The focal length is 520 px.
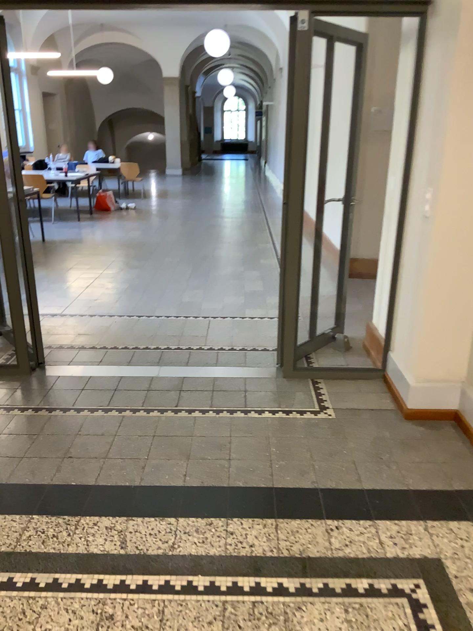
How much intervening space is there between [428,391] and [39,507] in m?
2.04

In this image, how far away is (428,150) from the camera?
2.62 m

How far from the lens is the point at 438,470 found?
2463 millimetres

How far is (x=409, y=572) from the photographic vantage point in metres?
1.90

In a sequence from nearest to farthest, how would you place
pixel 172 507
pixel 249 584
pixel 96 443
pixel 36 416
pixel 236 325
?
pixel 249 584
pixel 172 507
pixel 96 443
pixel 36 416
pixel 236 325

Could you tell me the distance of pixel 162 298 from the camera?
482cm

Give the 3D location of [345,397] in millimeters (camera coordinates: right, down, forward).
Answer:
(656, 529, 3141)

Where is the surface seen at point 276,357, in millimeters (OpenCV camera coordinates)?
(273, 330, 3535)

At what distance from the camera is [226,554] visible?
77.4 inches

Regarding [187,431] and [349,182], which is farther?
[349,182]

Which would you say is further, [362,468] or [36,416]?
[36,416]

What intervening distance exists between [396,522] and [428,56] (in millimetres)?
2184

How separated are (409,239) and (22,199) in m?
2.31

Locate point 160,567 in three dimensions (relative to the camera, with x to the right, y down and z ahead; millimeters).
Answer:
(-275, 943, 1911)

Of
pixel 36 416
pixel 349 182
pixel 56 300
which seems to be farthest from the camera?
pixel 56 300

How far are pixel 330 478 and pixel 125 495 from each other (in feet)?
3.02

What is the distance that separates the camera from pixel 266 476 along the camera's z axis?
2418mm

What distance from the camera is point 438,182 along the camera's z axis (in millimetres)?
2559

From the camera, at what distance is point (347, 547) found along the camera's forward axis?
201 cm

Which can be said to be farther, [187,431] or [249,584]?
[187,431]

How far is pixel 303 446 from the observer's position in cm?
265

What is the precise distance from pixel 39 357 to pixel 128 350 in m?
0.61

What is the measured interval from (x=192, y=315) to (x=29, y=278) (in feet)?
4.97
